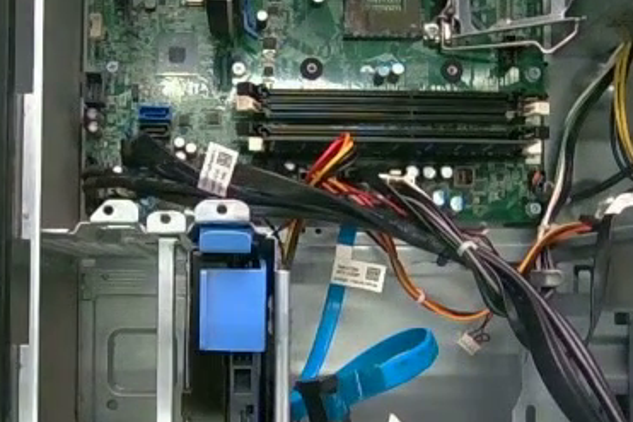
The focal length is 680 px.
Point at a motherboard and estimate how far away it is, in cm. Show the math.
Pixel: (284, 7)
Edge pixels: (87, 35), (543, 44)
Size in the image = √((543 - 87)² + (44 - 35)²) = 456 px
Real size ≈ 23.3 cm
Depth = focal length · real size / size in the image = 680 · 23.3 / 456 = 34.7 cm
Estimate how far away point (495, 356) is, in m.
0.372
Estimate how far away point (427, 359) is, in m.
0.231
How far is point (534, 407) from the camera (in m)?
0.314
